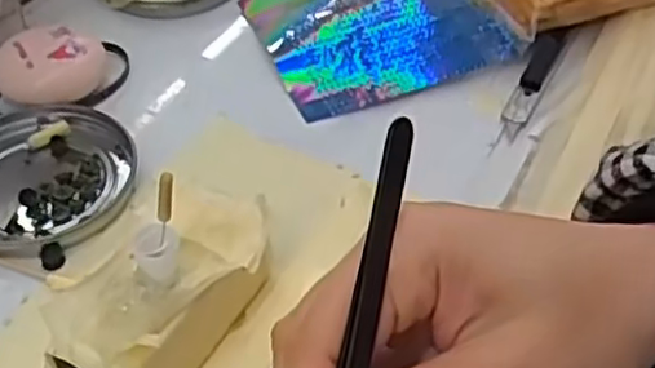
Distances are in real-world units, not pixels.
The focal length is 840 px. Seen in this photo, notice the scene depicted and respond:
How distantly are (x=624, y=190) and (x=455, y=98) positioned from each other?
109mm

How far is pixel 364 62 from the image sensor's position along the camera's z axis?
0.386m

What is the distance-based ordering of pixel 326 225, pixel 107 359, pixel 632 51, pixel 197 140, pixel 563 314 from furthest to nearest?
pixel 632 51 → pixel 197 140 → pixel 326 225 → pixel 107 359 → pixel 563 314

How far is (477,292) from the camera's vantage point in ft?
0.710

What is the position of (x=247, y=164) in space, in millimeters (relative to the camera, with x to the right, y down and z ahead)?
(-33, -8, 342)

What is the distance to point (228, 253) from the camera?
266 mm

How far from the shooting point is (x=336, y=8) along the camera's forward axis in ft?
1.348

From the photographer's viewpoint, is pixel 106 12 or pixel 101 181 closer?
pixel 101 181

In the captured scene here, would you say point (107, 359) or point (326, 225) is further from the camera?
point (326, 225)

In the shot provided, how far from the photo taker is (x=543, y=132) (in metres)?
0.356

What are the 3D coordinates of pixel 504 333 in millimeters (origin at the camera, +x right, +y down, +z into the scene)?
(45, 38, 212)

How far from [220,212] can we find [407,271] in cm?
8.8

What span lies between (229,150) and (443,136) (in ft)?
0.296

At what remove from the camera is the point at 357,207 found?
0.324 m

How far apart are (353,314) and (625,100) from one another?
0.206 metres

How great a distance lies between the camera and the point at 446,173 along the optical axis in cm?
34.4

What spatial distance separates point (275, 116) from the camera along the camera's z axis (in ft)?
1.201

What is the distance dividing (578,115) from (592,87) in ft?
0.071

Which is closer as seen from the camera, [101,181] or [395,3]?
[101,181]

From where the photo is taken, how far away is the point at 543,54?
1.259 ft

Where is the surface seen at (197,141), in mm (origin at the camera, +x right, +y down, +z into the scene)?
(-55, -18, 353)

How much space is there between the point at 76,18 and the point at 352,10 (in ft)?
0.465

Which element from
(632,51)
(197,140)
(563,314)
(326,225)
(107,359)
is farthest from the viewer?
(632,51)
